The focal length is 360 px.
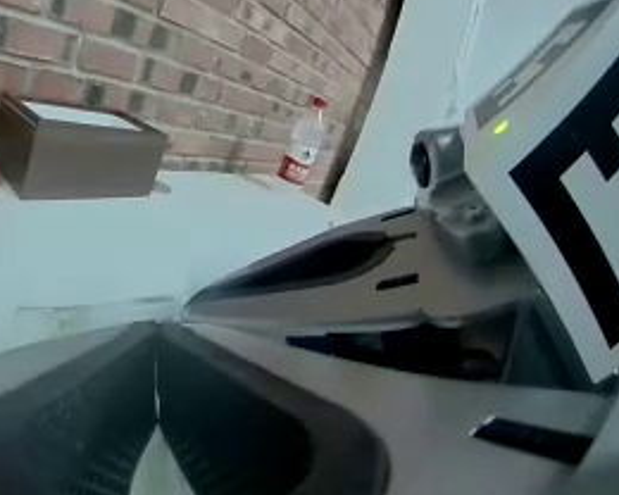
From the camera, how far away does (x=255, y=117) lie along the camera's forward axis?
0.833m

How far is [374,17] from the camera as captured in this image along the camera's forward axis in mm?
1211

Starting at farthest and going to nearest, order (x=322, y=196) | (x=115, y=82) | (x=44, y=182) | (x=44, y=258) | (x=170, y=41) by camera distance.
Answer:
1. (x=322, y=196)
2. (x=170, y=41)
3. (x=115, y=82)
4. (x=44, y=182)
5. (x=44, y=258)

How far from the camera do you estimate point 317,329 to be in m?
0.113

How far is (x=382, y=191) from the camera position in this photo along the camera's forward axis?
1.413 metres

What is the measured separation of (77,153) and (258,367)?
35.6 cm

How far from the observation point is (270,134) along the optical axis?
0.933 m

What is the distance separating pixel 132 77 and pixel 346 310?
20.56 inches

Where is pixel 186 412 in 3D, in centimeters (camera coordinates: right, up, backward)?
(-3.1, -4.8, -9.9)

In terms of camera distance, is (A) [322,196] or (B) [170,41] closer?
(B) [170,41]

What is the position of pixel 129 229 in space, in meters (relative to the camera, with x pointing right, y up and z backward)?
(-0.195, 0.013, -0.370)

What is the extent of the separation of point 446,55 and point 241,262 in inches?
47.32

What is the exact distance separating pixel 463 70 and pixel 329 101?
578 mm

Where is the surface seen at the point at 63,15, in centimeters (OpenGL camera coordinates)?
(-29.1, 28.8, -31.0)

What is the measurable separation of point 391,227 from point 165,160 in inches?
23.01

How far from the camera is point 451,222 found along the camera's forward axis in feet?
0.393

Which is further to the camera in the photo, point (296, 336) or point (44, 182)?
point (44, 182)

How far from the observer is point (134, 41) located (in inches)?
16.89

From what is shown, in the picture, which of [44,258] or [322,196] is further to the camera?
[322,196]

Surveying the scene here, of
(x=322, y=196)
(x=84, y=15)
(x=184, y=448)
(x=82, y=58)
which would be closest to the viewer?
(x=184, y=448)

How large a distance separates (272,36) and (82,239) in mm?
652

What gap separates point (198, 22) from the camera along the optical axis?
521 millimetres

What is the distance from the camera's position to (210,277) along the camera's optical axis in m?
0.375
